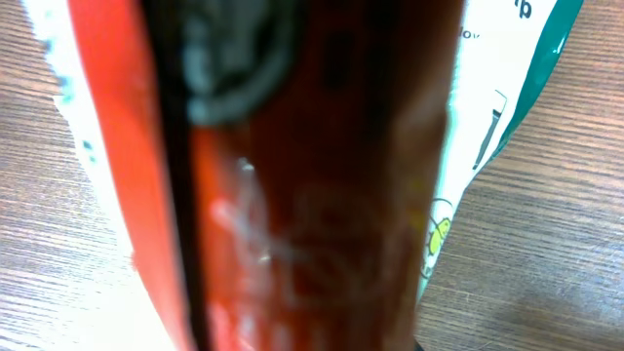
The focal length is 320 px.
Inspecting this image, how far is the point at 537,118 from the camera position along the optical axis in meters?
0.14

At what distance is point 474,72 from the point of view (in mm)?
101

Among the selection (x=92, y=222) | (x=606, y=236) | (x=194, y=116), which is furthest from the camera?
(x=92, y=222)

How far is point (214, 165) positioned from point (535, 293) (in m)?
0.14

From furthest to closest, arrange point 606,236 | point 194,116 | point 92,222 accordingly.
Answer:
1. point 92,222
2. point 606,236
3. point 194,116

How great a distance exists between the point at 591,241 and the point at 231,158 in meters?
0.15

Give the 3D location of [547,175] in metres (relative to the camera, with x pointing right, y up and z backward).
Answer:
(0.103, 0.000, -0.137)

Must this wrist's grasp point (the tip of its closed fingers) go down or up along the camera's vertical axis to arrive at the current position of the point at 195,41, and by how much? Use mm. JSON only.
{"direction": "up", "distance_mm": 77}

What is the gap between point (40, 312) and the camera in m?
0.16

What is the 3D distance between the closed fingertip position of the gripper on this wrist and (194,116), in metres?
0.06

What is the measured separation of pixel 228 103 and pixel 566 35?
0.493 ft

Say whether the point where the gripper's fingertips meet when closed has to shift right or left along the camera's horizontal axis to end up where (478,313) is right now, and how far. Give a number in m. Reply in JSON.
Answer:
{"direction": "right", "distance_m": 0.073}

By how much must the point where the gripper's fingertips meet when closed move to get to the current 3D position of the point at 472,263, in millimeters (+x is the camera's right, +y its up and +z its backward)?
(71, -5, -43)

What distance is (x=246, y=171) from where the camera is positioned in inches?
3.77

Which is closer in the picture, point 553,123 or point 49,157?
point 553,123

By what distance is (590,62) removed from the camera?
139mm

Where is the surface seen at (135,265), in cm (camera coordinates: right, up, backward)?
(-8.4, -4.2, -14.9)

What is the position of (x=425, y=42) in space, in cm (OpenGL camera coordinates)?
(3.6, 4.2, -10.0)

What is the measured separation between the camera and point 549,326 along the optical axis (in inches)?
5.24

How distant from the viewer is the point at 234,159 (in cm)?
9.7

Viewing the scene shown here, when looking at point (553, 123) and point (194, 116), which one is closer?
point (194, 116)

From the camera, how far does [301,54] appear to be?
9.8cm

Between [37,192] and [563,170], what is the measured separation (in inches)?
10.03

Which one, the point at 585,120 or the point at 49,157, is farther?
the point at 49,157

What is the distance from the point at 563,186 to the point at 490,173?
0.03 meters

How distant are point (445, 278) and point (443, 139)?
0.07m

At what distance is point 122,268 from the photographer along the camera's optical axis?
0.511 ft
